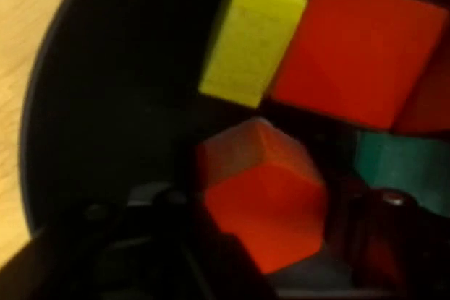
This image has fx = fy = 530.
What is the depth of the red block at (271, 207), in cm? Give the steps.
Real span ~ 4.1 cm
Endpoints: (231, 128), (298, 260)
Apparent span = sqrt((298 - 231)**2 + (260 - 128)**2) = 148 px
Depth = focal length * real span / apparent span = 530 * 4.1 / 148 = 14.7 cm
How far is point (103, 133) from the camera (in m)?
0.157
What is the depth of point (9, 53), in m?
0.188
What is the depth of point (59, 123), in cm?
14.1
